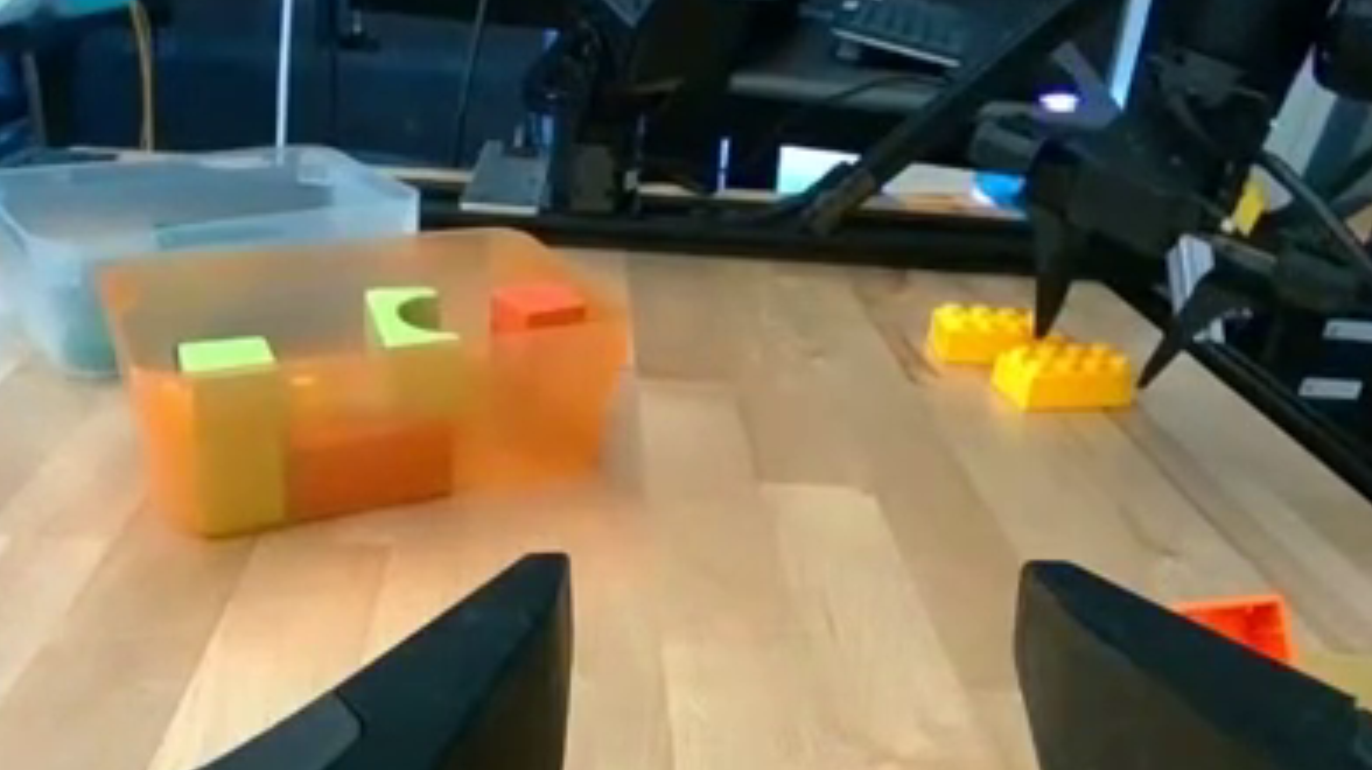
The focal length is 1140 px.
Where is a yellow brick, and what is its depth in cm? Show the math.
Position in the image: (971, 330)
Edge pixels: (929, 334), (1030, 334)
Span in pixels = 1030 - 929 = 101 px
Physical span ~ 5.3 cm
Depth = focal length * physical span / span in pixels = 1140 * 5.3 / 101 = 59.8 cm
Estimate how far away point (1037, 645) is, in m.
0.102
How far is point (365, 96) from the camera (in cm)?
120.8
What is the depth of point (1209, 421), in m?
0.572
